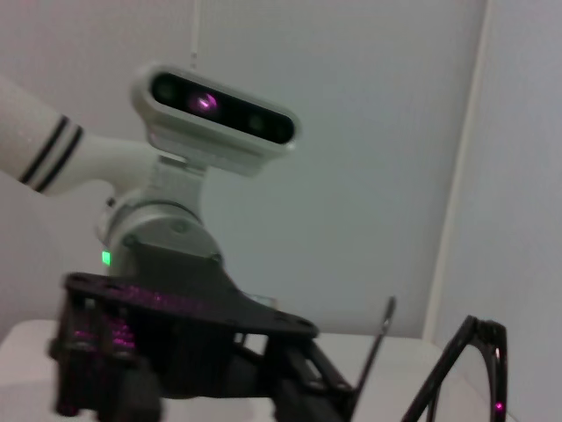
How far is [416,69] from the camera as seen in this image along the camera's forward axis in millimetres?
668

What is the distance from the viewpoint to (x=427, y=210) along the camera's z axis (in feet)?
2.303

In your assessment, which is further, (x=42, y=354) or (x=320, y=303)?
(x=320, y=303)

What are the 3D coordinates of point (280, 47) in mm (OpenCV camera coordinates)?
(-8, -198, 638)

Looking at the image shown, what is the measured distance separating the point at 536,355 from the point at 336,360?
0.207 m

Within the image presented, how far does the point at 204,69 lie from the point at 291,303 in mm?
314

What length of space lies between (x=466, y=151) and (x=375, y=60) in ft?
0.548

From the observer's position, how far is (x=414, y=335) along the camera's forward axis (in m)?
0.724

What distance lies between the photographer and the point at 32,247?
0.624 metres

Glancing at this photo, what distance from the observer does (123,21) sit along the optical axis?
23.85 inches

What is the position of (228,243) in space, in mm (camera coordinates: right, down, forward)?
(-75, 40, 679)

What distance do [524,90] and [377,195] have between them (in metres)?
0.208

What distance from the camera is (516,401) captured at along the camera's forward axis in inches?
21.86

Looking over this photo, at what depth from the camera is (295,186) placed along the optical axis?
67.6 centimetres

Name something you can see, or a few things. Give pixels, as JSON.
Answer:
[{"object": "glasses", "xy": [469, 368]}]

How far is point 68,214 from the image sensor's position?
0.623 metres

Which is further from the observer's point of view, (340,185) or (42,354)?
(340,185)
